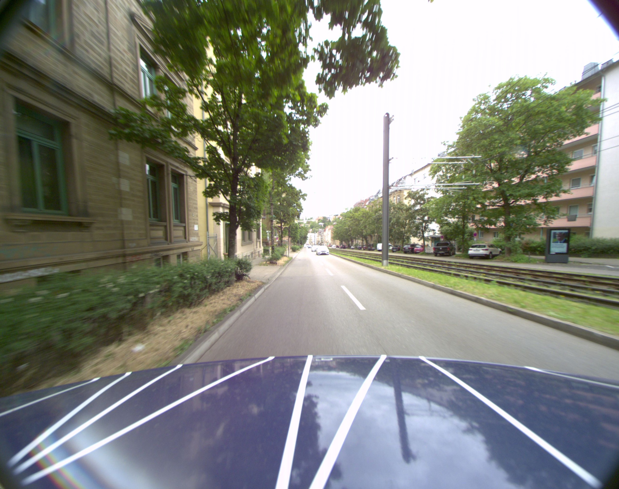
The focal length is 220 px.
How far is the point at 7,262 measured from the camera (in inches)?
153

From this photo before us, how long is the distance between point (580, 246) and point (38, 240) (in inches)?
1271

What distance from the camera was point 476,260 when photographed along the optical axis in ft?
71.7

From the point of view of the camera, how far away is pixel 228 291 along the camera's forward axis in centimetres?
645

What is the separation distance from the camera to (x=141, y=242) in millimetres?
6993

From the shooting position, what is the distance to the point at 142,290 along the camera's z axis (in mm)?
3199

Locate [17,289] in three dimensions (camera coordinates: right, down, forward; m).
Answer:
(-5.43, 0.79, 4.02)

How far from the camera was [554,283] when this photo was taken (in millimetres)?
8314

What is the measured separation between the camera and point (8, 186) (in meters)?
3.91

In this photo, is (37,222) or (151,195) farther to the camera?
(151,195)

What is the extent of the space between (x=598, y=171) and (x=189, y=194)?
1296 inches

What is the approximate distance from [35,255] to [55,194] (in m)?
1.52

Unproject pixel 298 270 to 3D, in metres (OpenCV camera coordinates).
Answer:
(-0.82, 1.57, 14.48)

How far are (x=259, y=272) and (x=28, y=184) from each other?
9464 millimetres

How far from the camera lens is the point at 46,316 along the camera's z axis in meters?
2.07

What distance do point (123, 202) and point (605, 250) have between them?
3078 centimetres

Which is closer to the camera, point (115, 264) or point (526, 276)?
point (115, 264)

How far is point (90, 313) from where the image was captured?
2306 mm

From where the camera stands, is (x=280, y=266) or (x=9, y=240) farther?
(x=280, y=266)

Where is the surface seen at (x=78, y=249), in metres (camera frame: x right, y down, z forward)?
(-5.45, 0.06, 5.11)

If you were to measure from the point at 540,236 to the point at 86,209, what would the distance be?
38.6 meters

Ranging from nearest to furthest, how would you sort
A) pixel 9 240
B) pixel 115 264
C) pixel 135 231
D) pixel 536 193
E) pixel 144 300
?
pixel 144 300, pixel 9 240, pixel 115 264, pixel 135 231, pixel 536 193

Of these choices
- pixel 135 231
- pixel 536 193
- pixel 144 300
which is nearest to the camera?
pixel 144 300
